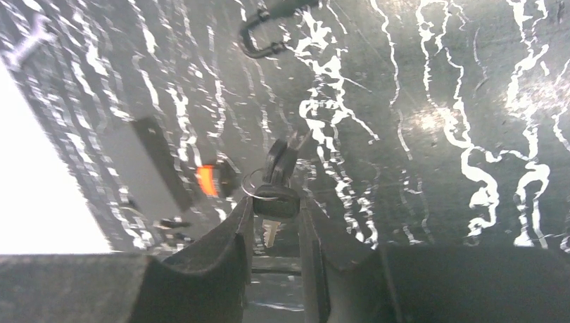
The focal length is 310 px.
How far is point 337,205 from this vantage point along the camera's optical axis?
376 mm

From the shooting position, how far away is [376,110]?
0.31 m

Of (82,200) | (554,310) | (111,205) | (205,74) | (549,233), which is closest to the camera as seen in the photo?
(554,310)

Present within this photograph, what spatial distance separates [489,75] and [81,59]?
0.54 meters

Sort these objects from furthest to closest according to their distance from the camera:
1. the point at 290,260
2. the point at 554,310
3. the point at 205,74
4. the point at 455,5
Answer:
the point at 290,260 → the point at 205,74 → the point at 455,5 → the point at 554,310

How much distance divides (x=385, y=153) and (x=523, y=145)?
0.12 meters

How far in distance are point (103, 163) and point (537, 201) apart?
0.63 meters

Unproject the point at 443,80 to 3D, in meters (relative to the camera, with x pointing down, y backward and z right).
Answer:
(-0.073, -0.274, 0.143)

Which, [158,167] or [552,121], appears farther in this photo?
[158,167]

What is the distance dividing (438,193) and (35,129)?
743mm

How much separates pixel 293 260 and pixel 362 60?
0.29 m

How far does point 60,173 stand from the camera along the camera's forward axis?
644 mm

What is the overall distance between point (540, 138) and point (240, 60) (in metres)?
0.30

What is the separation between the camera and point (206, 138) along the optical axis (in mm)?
423

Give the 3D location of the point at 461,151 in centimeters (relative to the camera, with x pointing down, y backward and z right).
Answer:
(-0.9, -29.1, 16.9)

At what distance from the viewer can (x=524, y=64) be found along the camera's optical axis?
0.24 metres

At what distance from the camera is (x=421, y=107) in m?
0.29

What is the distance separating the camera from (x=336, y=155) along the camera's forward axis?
0.35 m

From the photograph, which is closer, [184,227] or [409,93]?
[409,93]

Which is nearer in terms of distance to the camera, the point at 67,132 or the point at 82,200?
the point at 67,132

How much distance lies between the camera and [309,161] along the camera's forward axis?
0.37 m

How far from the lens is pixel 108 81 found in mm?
465

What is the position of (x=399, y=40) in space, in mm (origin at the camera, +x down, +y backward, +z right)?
(-110, -277, 104)
